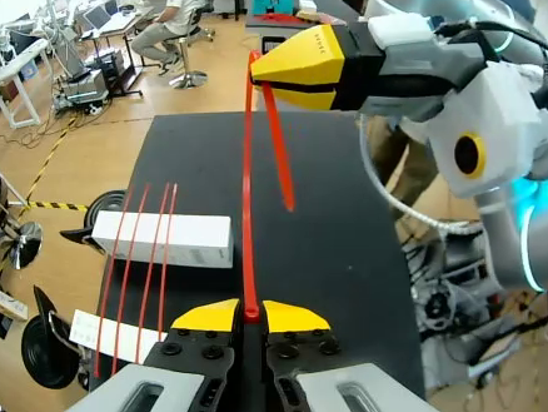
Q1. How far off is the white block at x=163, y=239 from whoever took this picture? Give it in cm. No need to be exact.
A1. Close to 45 centimeters.

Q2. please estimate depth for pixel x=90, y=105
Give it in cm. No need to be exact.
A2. Its depth is about 203 centimeters.

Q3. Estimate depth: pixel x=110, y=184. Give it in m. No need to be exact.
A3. Roughly 1.61 meters.

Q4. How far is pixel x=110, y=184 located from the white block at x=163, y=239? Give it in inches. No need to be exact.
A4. I get 60 inches.

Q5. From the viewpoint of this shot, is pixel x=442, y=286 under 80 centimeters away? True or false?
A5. false

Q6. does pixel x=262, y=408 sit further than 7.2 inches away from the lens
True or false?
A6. true

